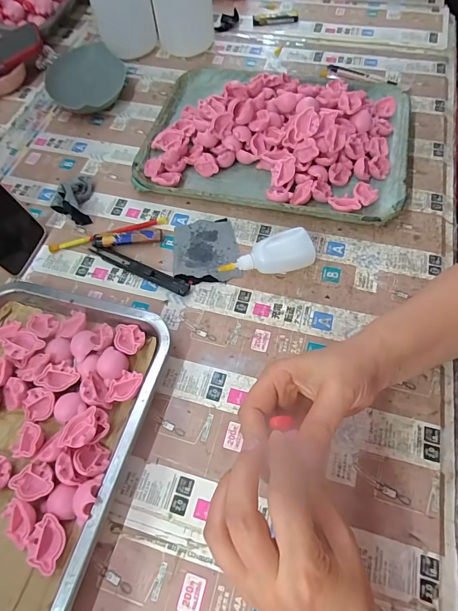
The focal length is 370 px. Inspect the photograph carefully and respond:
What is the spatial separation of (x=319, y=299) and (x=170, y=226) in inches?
7.97

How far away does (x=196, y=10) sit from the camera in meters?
0.590

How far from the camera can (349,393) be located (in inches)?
9.48

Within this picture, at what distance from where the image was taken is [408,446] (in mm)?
321

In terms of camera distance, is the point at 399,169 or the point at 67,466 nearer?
the point at 67,466

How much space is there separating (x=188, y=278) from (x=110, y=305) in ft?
0.286

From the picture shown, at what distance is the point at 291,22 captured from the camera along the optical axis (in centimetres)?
65.6

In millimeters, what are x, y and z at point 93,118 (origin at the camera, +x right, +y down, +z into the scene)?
(-208, -287, 568)

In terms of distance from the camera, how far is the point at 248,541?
0.633 ft

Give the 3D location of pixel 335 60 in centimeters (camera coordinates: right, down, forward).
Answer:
(17.3, -39.9, 60.4)

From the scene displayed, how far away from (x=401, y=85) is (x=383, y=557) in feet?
1.947

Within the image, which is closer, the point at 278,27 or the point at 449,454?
the point at 449,454

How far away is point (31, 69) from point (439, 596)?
0.871m

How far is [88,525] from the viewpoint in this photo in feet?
0.924

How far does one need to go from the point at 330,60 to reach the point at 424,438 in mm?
587

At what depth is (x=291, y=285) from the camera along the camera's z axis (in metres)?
0.409

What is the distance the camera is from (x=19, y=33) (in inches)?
25.72

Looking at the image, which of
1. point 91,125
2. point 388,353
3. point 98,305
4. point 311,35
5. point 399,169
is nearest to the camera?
point 388,353

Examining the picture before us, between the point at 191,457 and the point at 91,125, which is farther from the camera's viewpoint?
the point at 91,125

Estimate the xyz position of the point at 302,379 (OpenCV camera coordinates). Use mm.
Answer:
(51, 51, 259)

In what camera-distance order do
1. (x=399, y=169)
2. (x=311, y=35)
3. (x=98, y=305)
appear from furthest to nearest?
1. (x=311, y=35)
2. (x=399, y=169)
3. (x=98, y=305)

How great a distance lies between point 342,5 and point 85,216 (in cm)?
61.4

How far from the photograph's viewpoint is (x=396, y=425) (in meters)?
0.329
